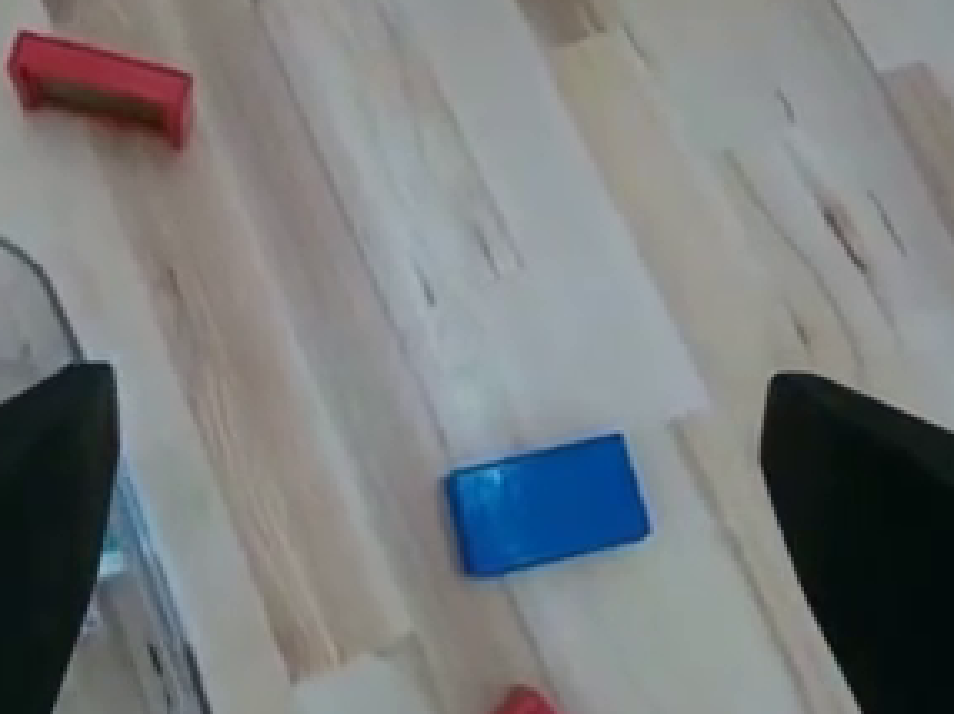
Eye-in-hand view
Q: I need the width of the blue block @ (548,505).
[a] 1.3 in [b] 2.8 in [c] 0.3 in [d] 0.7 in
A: a
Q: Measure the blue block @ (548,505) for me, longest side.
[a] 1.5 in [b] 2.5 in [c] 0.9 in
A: b
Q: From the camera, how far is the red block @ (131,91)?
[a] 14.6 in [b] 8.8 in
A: a
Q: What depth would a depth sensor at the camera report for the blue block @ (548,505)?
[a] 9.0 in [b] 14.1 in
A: b
